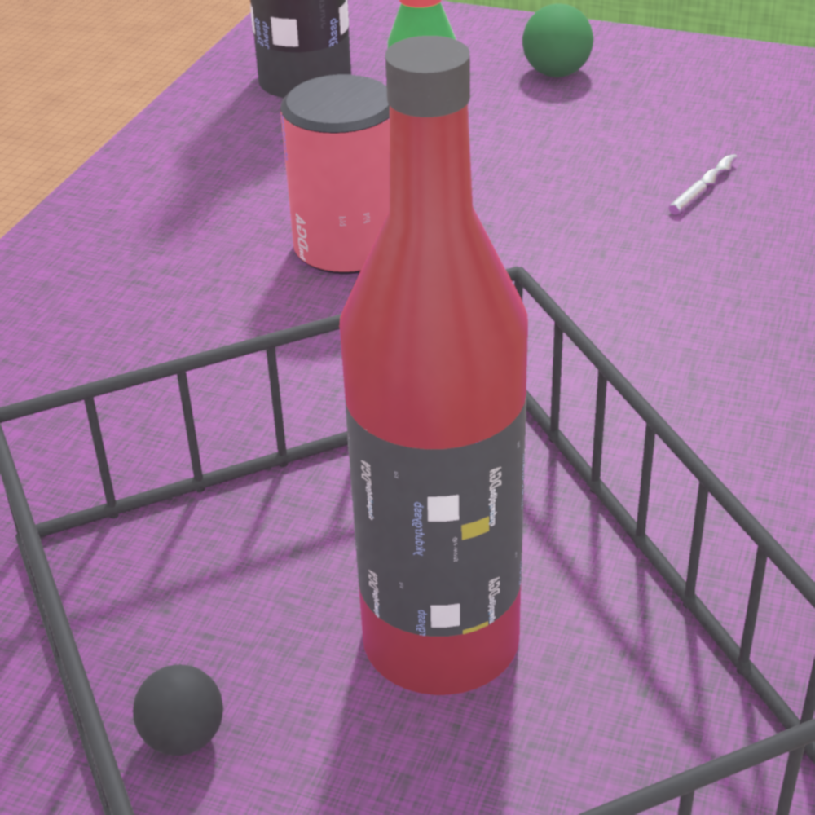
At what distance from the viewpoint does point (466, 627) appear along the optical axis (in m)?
0.640

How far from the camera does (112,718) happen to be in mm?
661

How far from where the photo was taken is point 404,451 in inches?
22.65

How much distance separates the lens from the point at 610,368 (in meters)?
0.710

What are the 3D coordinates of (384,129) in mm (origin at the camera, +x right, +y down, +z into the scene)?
(-14, -171, 886)

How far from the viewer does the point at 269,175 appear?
1.047 metres

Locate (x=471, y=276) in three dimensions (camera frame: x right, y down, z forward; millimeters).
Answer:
(24, -49, 543)

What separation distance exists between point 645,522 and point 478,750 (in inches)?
6.10

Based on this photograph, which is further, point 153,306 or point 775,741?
point 153,306

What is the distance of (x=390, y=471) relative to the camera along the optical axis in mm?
586

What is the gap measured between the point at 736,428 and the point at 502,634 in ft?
0.742

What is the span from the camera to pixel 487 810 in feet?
2.021

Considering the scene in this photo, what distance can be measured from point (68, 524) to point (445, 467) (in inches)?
10.41

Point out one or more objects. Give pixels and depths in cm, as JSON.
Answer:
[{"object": "bottle", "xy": [435, 401], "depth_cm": 55.6}]

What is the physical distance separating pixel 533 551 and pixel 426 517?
0.156 m

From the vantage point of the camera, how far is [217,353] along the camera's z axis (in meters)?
0.731

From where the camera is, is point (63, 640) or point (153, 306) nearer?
point (63, 640)

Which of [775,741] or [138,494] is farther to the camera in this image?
[138,494]
